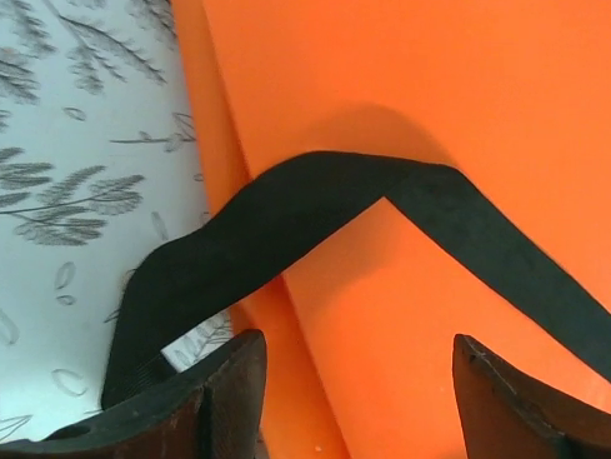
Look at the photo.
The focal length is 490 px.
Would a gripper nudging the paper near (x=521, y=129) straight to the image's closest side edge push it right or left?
right
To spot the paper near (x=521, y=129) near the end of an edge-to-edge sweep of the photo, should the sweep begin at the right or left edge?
left
